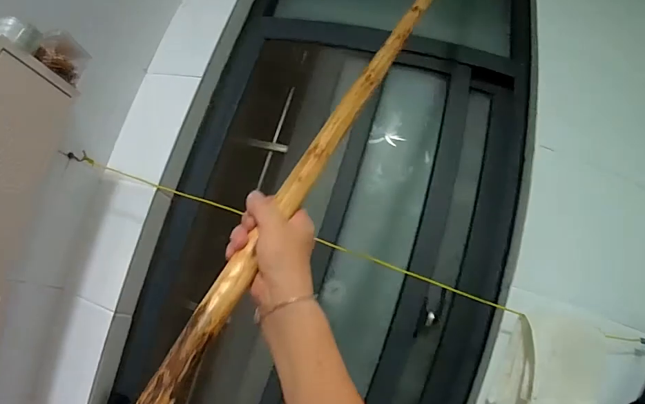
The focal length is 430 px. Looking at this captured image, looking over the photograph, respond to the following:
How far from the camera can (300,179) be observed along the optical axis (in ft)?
1.457

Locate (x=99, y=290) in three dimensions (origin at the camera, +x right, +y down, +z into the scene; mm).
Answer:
(-490, 186, 829)

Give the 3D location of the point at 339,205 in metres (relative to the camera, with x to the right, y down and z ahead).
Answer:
(0.037, 0.007, 0.926)

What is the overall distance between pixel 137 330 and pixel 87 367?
16.4 centimetres

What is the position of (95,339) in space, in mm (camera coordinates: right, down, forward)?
(-490, 290, 792)

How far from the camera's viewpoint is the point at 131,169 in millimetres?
917

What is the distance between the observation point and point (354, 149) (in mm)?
960

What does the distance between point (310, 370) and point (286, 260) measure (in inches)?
3.92

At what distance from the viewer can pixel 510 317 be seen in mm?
699

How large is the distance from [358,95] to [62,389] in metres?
0.873

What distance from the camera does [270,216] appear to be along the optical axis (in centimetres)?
39.8

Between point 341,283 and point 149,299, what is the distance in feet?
1.505

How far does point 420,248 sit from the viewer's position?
0.890m

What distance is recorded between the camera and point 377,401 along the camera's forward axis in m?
0.811

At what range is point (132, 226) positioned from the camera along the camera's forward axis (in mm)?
863

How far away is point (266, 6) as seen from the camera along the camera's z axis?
112.6 cm

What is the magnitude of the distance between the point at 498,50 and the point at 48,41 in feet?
3.305
